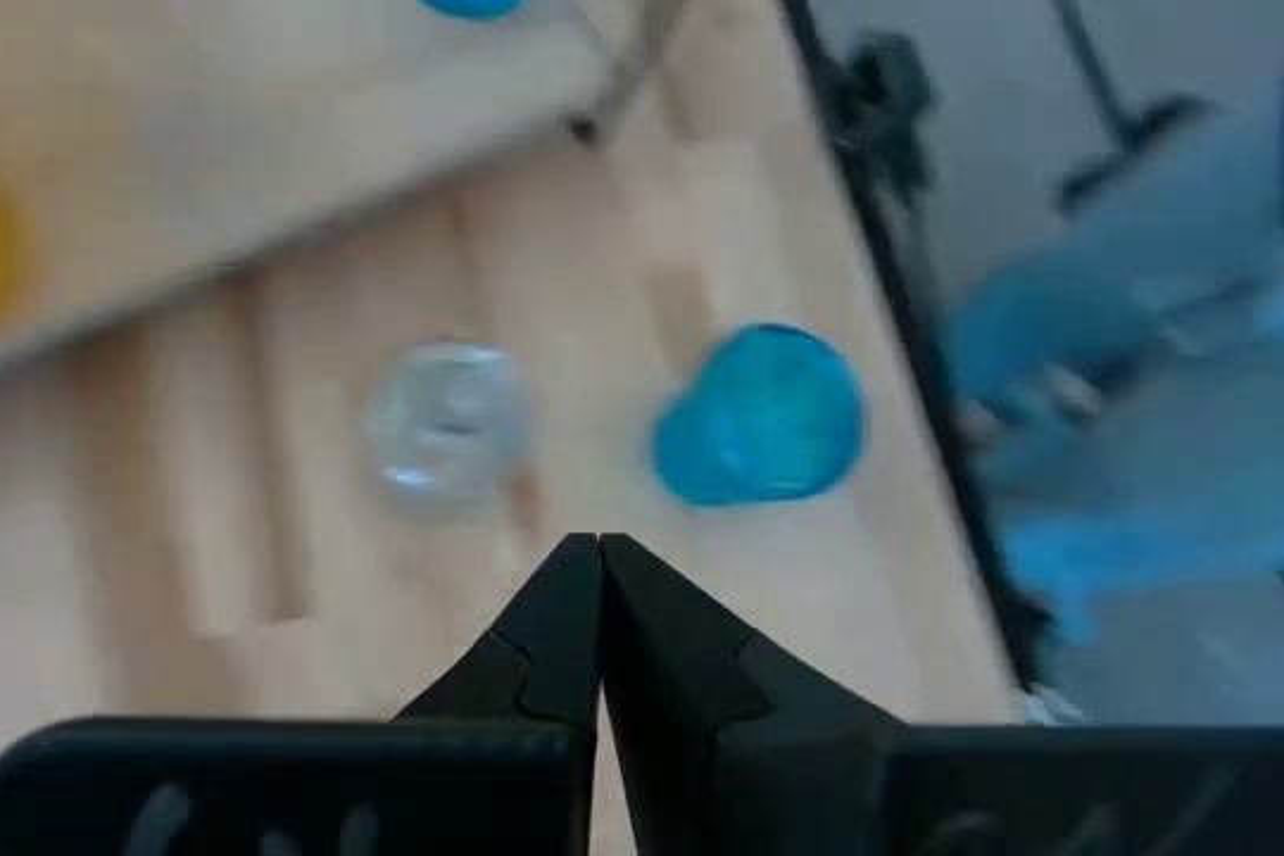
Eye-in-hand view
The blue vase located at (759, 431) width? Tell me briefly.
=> Close to 8.5cm.
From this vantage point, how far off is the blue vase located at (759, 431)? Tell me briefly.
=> Close to 29.4cm.
